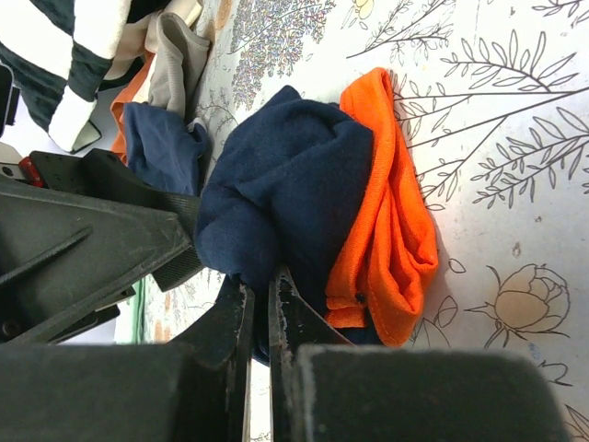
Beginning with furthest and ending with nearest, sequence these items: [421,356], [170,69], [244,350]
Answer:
[170,69] → [244,350] → [421,356]

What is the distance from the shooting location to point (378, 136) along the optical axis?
14.2cm

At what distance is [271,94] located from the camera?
232 mm

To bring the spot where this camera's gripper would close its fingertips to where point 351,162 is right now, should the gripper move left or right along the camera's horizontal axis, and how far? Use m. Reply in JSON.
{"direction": "right", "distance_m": 0.031}

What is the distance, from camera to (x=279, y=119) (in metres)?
0.146

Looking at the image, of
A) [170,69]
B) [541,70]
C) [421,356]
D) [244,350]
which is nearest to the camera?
[421,356]

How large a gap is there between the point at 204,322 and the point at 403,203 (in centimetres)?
7.8

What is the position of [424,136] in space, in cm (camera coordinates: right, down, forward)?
(4.3, -2.8, 13.6)

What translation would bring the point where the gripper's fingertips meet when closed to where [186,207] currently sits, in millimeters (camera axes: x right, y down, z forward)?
(-50, -28, 76)

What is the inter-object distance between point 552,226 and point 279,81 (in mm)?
165

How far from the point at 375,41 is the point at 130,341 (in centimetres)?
47.8

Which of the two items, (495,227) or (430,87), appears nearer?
(495,227)

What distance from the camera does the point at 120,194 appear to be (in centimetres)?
22.6

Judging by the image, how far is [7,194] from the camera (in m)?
0.128

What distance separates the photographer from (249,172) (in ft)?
0.468

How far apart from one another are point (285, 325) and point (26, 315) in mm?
109

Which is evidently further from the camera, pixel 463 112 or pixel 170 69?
pixel 170 69

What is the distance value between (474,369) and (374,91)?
0.129m

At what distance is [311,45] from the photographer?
0.653 ft

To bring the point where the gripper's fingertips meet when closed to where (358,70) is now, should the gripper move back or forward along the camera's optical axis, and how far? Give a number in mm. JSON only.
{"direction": "forward", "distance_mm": 19}

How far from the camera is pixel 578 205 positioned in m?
0.096

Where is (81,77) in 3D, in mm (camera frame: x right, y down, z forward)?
(-264, -178, 474)

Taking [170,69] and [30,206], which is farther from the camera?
[170,69]

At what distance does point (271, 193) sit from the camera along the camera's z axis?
5.32 inches

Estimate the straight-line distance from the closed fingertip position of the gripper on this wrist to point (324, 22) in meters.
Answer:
0.125

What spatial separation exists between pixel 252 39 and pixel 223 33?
0.063 metres

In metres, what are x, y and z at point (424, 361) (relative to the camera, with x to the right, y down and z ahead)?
(0.011, 0.012, 0.034)
